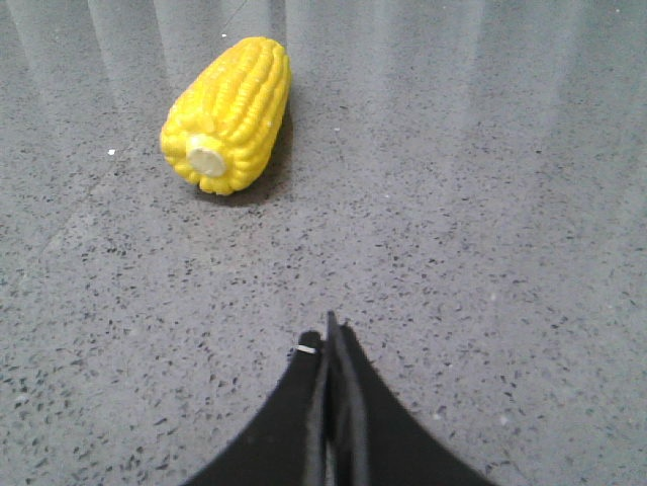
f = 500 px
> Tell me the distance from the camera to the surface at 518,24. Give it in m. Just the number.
0.507
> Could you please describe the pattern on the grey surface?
Small dark and light speckles
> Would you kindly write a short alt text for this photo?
A yellow toy corn cob lies on a speckled grey surface in front of a dark gripper.
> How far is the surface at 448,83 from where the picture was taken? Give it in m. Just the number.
0.376
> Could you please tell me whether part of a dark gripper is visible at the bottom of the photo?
Yes, part of a dark gripper is visible at the bottom of the photo.
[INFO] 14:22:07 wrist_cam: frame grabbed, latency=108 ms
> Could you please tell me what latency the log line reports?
108 ms
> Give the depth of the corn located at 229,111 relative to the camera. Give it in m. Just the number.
0.225
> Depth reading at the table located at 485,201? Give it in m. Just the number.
0.246
